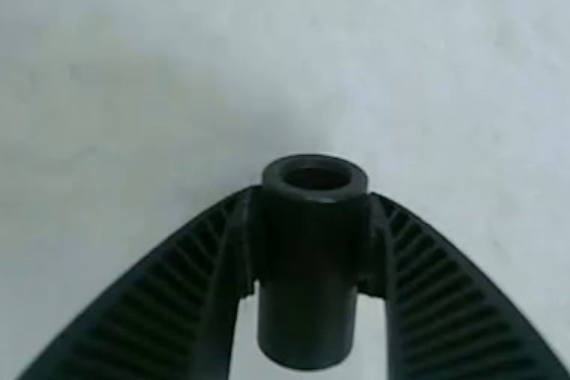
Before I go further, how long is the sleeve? 40 mm.
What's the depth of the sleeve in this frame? 119 mm.
